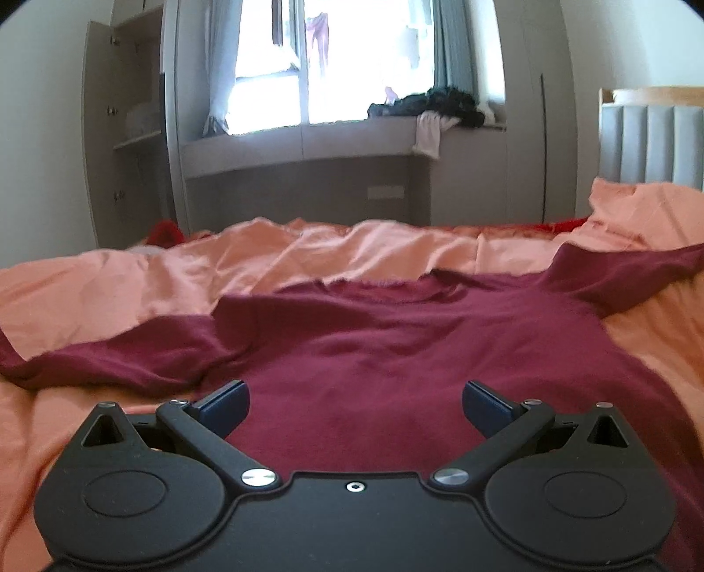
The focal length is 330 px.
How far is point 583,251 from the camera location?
1.275 ft

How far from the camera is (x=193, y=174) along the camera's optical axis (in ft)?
5.103

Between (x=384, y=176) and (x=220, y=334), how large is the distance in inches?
78.83

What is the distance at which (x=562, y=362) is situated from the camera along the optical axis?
8.69 inches

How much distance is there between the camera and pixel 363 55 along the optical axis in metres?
2.055

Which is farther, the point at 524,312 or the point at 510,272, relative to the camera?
the point at 510,272

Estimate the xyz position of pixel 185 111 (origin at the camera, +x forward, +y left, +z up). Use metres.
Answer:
(1.451, 0.982, 1.105)

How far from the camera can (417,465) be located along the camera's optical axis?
178mm

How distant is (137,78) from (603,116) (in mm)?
2783

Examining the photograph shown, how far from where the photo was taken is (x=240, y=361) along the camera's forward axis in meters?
0.327

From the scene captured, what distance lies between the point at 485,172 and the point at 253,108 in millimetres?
1656

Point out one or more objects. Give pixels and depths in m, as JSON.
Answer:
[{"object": "maroon sweater", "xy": [395, 351], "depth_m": 0.308}]

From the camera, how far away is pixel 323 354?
32.0 cm

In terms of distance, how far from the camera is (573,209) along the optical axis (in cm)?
173.0

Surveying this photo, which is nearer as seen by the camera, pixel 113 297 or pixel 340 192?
pixel 113 297

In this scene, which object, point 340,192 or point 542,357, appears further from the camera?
point 340,192

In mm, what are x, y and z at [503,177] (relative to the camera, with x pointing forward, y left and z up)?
(1648, -824, 727)

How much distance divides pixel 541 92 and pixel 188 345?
2131mm
